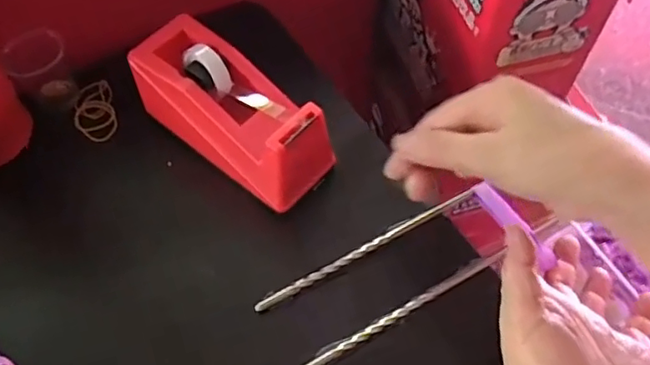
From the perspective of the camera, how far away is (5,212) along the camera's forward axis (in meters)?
0.473

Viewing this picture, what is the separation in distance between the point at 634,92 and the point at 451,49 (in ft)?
4.143

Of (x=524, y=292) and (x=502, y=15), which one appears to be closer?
(x=524, y=292)

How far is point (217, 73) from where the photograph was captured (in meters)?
0.391

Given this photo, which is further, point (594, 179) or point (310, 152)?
point (310, 152)

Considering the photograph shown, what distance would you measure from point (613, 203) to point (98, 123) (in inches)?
14.59

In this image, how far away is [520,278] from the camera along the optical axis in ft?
1.043

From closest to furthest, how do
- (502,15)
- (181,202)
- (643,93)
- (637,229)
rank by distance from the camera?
(637,229) < (502,15) < (181,202) < (643,93)

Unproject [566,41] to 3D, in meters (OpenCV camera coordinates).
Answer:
(0.187, -0.110, 0.478)

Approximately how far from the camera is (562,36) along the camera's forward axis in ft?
1.542

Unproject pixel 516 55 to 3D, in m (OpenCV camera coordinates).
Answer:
(0.149, -0.099, 0.477)

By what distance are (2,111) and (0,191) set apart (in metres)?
0.098

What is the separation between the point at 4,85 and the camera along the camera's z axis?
0.421 metres

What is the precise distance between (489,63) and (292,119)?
0.189 metres

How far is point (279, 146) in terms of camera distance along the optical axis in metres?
0.361

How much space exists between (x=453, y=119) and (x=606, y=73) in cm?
145.3

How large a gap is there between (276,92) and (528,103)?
16.6cm

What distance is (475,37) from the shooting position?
46.3cm

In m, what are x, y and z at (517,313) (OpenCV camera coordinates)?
(0.100, 0.069, 0.308)

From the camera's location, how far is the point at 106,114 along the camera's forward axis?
1.532ft

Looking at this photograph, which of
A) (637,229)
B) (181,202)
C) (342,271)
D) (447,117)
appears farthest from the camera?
(181,202)

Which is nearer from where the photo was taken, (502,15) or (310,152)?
(310,152)

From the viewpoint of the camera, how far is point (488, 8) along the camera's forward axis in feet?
1.433
